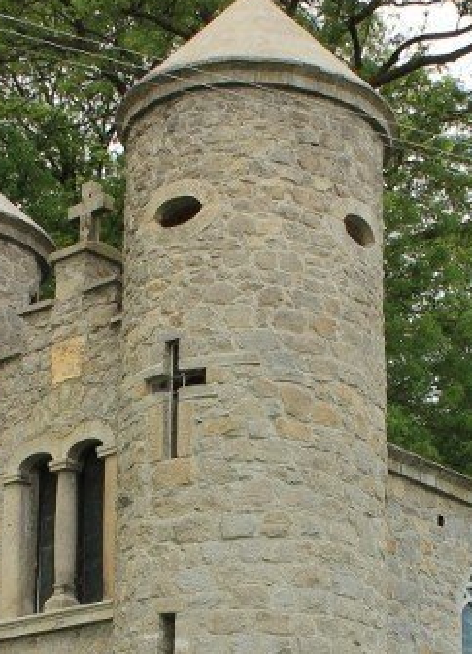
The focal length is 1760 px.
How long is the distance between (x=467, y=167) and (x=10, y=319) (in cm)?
843

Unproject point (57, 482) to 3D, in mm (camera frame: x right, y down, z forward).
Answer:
(-1754, 1526, 17250)

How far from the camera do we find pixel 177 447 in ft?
48.7

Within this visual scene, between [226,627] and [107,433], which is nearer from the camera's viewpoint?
[226,627]

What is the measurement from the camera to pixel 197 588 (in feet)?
46.8

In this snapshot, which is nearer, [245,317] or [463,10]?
[245,317]

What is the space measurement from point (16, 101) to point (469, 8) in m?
6.45

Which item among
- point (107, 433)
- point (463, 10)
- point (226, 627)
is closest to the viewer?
point (226, 627)

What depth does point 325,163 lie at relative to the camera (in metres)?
15.7

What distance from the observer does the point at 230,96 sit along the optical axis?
15.7 meters

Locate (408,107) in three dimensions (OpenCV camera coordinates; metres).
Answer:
(2.40, -3.05, 24.51)

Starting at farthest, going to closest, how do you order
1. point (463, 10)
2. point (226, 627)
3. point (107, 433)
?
point (463, 10)
point (107, 433)
point (226, 627)

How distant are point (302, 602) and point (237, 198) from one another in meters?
3.59

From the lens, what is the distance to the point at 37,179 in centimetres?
2472

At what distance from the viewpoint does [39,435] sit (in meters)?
17.4

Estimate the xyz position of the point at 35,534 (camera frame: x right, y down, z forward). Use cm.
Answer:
(-200, 208, 1757)

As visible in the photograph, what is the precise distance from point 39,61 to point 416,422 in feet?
24.1

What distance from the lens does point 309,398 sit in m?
14.8

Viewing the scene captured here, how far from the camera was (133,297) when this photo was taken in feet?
51.7

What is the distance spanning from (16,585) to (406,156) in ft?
31.9

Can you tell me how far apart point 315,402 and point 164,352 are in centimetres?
140

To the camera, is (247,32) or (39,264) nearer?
(247,32)

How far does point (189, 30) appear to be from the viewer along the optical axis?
76.2 ft
